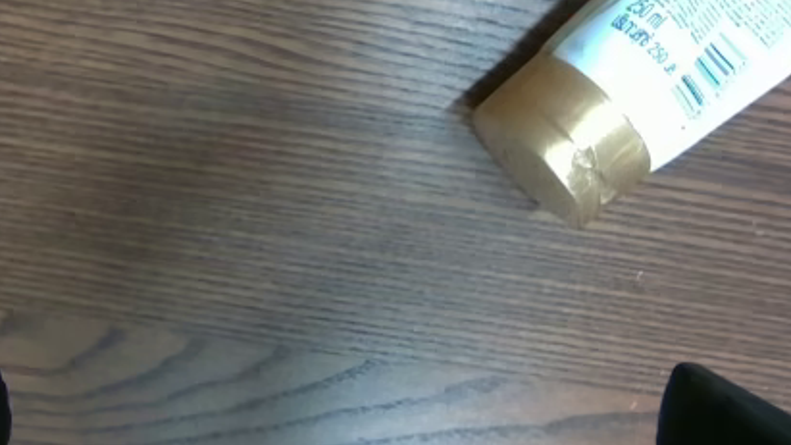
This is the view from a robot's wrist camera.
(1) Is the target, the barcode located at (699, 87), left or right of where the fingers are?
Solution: Right.
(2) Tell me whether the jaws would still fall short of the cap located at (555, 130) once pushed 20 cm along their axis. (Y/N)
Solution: N.
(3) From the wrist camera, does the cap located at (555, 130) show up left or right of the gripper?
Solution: Right.
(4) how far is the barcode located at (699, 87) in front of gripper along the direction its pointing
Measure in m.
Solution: 0.092 m.
